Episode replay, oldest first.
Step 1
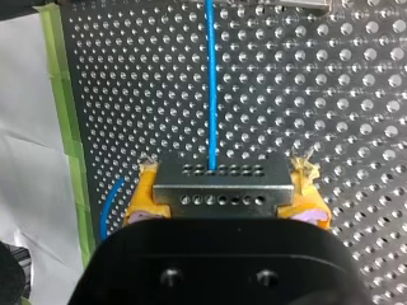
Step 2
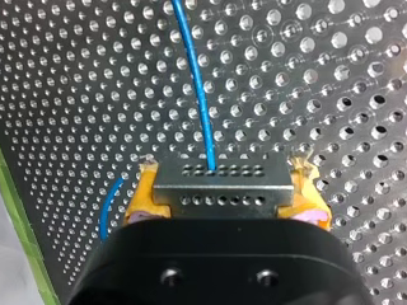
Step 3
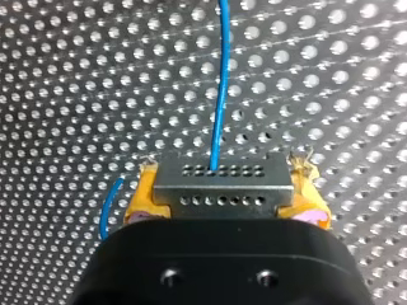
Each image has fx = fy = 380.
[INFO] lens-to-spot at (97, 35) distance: 34.0 cm
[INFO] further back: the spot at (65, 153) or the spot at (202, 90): the spot at (65, 153)
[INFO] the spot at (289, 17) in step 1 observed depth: 33.5 cm
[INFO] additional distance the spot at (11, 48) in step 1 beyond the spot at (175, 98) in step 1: 19.7 cm
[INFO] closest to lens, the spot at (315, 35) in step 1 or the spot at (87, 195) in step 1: the spot at (315, 35) in step 1
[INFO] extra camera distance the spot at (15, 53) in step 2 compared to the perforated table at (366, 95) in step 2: 16.2 cm
